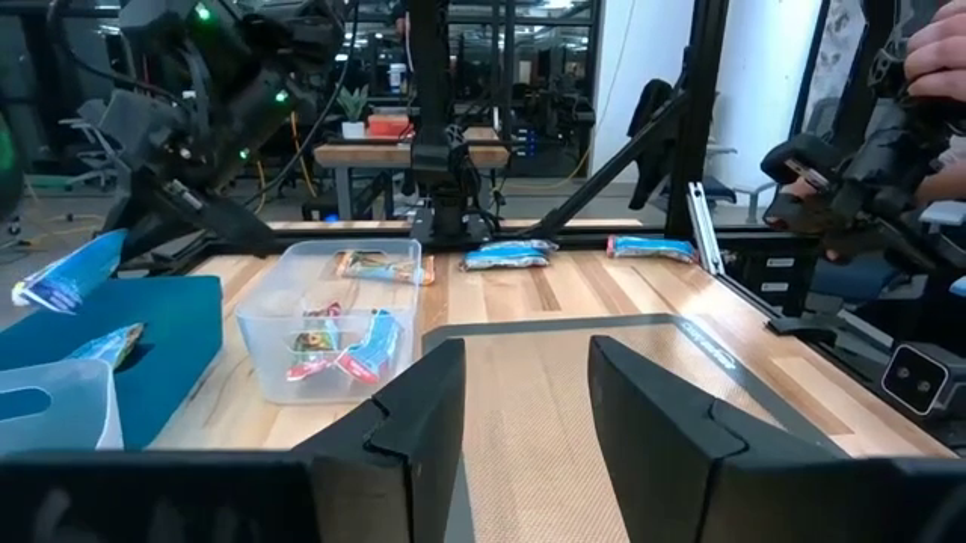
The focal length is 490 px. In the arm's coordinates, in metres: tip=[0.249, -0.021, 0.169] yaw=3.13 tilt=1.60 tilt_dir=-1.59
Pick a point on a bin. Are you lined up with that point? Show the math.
Bin: pixel (64, 418)
Where the gripper would land if lowered vertically: below the image
Offset right in the image ≈ -0.272 m
Offset up in the image ≈ 0.160 m
Image right, in the arm's axes = (cos(yaw), sin(yaw)) = (cos(3.13), sin(3.13)) = (-1.000, 0.012)
Image up, in the arm's axes = (-sin(yaw), cos(yaw)) = (-0.012, -1.000)
Move = offset right * image right + offset up * image up = -0.272 * (-1.000, 0.012) + 0.160 * (-0.012, -1.000) = (0.270, -0.163) m
New position = tip + move = (0.249, -0.021) + (0.270, -0.163) = (0.519, -0.184) m
Distance to move = sqrt(0.270^2 + (-0.163)^2) = 0.315 m
Lined up (within 0.02 m)? 0.315 >= 0.02, so no
